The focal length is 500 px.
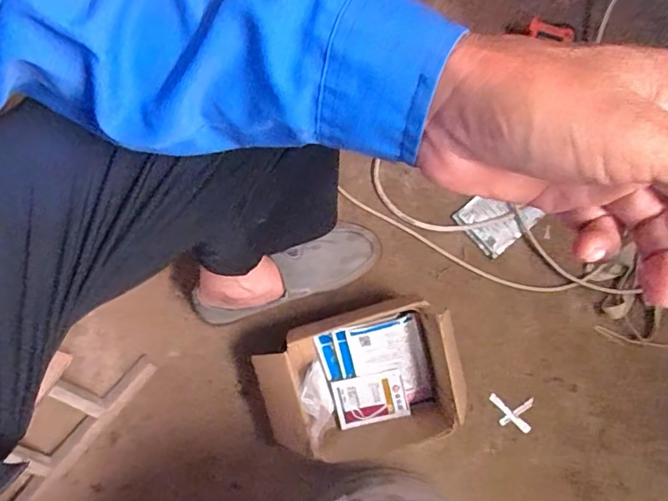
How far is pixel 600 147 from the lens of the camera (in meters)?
0.16

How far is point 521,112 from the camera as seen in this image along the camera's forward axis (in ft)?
0.56

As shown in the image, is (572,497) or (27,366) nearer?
(27,366)

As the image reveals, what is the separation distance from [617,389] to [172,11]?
731 mm

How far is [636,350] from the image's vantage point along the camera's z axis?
70.4 centimetres

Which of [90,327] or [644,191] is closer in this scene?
[644,191]

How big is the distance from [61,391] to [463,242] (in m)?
0.59

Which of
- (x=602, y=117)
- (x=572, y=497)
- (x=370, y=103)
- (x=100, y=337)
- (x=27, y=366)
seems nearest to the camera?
(x=602, y=117)

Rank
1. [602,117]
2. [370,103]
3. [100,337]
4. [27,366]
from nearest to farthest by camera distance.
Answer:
[602,117]
[370,103]
[27,366]
[100,337]

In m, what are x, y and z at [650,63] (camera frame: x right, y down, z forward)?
(0.111, -0.065, 0.175)

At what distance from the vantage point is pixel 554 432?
69.5cm

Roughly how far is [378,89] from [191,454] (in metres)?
0.67

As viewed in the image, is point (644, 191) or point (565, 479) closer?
point (644, 191)

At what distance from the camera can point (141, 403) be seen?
73.4cm

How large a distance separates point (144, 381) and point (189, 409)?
77 millimetres

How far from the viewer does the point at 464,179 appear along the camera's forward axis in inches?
8.32

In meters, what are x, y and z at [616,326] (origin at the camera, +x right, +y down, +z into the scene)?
(0.397, 0.107, 0.706)

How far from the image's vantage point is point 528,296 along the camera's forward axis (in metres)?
0.73

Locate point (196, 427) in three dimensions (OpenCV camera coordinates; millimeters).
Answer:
(-200, 257, 725)

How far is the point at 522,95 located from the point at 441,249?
0.59 meters

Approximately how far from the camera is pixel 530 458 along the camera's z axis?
68.9 cm

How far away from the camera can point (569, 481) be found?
677 mm

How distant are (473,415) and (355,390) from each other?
0.17 m
